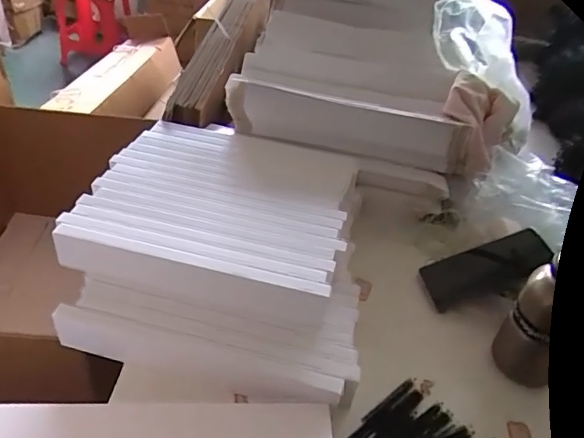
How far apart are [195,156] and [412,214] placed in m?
0.331

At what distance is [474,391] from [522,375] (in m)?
0.057

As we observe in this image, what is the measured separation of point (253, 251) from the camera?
0.548 metres

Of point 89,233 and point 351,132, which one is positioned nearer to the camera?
point 89,233

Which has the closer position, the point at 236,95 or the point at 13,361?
the point at 13,361

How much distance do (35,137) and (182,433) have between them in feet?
2.877

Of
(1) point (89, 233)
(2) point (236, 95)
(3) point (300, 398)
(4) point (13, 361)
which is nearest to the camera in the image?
(3) point (300, 398)

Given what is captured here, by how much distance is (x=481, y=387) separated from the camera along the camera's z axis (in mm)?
563

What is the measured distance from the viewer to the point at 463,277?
2.112ft

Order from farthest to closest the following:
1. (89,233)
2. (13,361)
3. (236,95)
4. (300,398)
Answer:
(236,95) → (13,361) → (89,233) → (300,398)

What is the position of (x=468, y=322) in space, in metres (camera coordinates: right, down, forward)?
(0.219, 0.128, 0.612)

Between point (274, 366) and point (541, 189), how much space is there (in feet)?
1.593

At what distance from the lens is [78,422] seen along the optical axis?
1.523 ft

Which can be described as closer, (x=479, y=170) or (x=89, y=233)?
(x=89, y=233)

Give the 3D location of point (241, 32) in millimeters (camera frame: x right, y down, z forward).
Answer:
(-105, -390, 1034)

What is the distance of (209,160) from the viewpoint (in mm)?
677

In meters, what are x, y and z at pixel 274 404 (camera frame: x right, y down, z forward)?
(-0.018, 0.184, 0.490)

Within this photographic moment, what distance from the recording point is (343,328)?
20.88 inches

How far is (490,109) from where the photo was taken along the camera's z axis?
740 mm

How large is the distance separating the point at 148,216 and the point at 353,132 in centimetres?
31.7

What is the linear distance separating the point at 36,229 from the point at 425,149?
94.0 cm

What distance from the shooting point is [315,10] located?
36.48 inches

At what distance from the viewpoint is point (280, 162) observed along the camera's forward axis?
2.248ft
